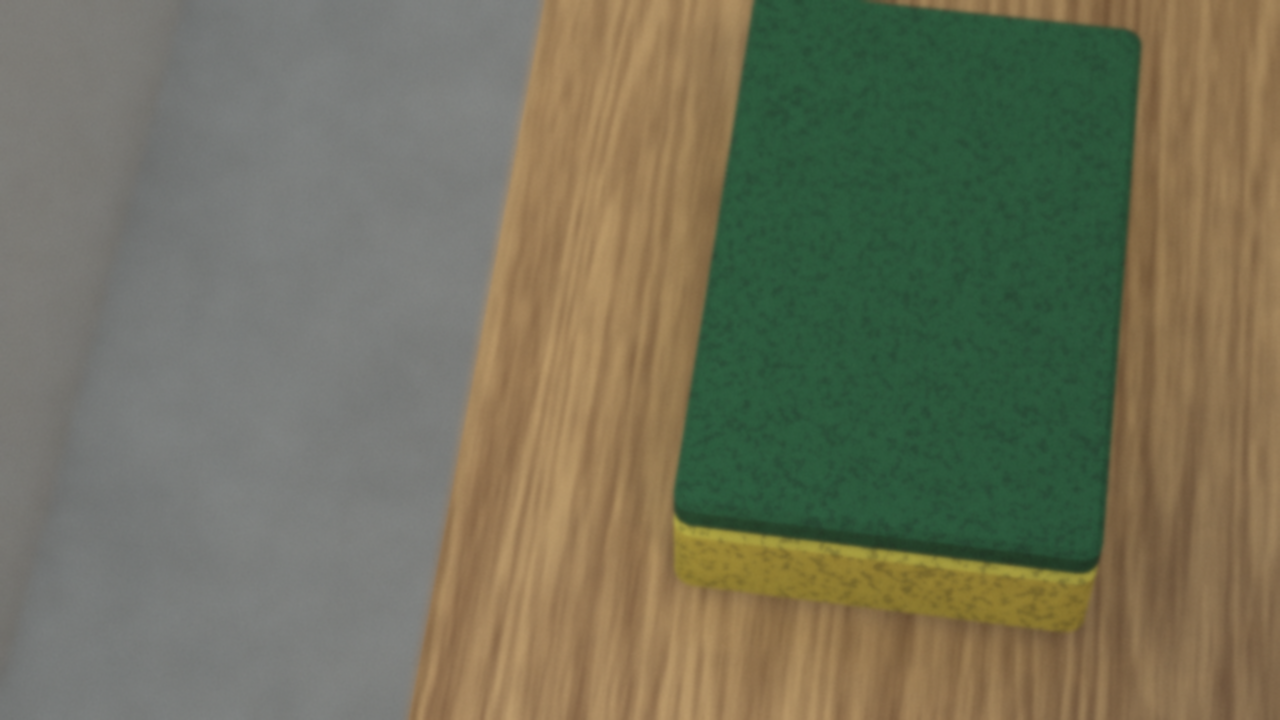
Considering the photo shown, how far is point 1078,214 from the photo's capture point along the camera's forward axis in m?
0.410

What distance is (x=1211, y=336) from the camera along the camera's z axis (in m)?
0.428

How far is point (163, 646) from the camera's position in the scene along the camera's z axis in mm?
1244

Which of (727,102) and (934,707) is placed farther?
(727,102)

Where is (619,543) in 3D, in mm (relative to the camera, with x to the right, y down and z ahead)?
(-3, 26, 413)

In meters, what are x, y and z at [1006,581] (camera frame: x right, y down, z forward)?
(0.049, 0.029, 0.392)

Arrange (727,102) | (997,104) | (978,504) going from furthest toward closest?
(727,102) > (997,104) > (978,504)

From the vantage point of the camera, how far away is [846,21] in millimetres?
428

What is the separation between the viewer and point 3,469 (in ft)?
3.960

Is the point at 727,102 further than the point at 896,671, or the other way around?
the point at 727,102

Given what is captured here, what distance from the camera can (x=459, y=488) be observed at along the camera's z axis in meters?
0.418

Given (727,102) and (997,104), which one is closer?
(997,104)

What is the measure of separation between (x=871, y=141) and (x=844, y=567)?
0.063 meters

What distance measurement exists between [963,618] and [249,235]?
977 mm

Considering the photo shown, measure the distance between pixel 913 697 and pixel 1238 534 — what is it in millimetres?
52

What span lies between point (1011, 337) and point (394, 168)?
98.5 cm

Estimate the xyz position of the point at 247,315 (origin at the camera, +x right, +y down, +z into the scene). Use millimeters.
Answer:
(-176, -20, 1328)

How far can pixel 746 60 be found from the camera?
0.425 meters

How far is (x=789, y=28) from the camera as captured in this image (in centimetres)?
42.8

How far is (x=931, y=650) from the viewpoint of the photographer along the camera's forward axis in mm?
403

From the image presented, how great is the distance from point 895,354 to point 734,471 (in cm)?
2.8

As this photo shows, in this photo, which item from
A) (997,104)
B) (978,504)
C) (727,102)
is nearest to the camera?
(978,504)

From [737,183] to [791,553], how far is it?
5.5 centimetres
